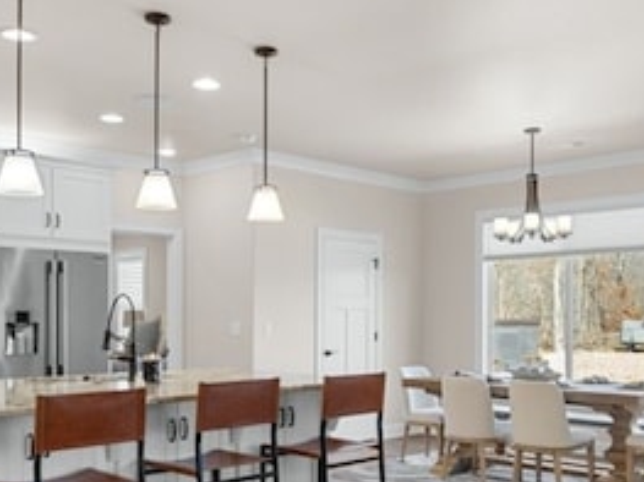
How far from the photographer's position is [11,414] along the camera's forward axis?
2.92 m

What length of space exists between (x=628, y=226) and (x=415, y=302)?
2329 mm

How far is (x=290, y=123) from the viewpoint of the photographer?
6.26m

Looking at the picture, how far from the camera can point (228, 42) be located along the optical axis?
4.43m

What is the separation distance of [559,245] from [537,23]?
159 inches

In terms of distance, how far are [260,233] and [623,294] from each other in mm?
3283

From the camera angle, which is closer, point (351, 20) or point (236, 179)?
point (351, 20)

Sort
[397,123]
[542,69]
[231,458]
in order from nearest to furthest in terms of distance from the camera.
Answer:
[231,458]
[542,69]
[397,123]

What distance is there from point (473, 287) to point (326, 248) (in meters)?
1.66

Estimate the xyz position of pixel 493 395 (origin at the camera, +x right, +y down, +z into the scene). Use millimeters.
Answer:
(1274, 1160, 6090)

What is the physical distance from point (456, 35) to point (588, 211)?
3.85 meters

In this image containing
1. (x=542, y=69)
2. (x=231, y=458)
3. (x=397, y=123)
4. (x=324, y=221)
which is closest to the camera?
(x=231, y=458)

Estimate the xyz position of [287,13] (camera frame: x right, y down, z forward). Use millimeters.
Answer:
(-168, -1065, 4003)

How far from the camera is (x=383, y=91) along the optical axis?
5.37 meters

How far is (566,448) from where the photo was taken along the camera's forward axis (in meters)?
5.36

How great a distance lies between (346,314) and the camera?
7.96m

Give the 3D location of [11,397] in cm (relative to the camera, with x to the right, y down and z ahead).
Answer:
(-127, 64, 327)

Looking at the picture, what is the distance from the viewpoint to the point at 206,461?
11.6 feet

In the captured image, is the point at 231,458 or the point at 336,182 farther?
the point at 336,182

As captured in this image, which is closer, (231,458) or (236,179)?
(231,458)

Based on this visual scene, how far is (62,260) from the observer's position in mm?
6355

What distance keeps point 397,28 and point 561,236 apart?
10.3 ft

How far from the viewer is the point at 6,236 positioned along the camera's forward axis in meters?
6.10
